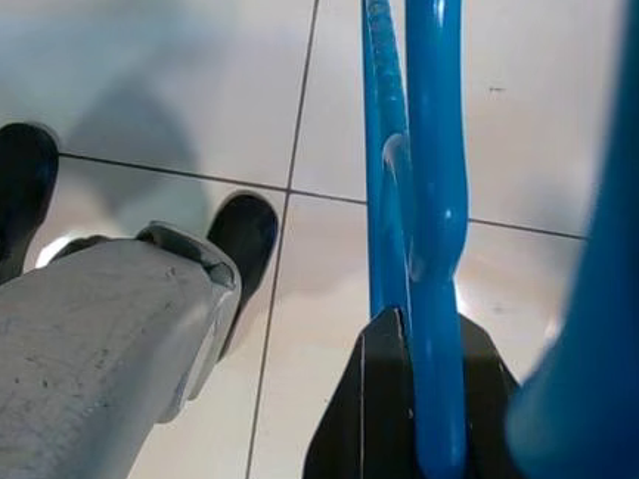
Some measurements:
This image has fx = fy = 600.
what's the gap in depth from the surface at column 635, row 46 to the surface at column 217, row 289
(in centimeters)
around 23.6 centimetres
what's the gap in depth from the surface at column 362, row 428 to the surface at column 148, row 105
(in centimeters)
around 57.2 centimetres
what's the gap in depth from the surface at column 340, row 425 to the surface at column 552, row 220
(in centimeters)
around 57.2 centimetres
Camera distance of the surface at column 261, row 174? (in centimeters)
around 64.9 centimetres
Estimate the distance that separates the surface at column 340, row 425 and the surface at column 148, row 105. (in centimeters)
around 62.1 centimetres
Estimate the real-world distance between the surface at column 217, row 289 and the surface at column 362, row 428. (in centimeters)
around 23.9 centimetres
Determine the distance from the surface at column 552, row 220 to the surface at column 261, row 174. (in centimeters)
around 32.4 centimetres
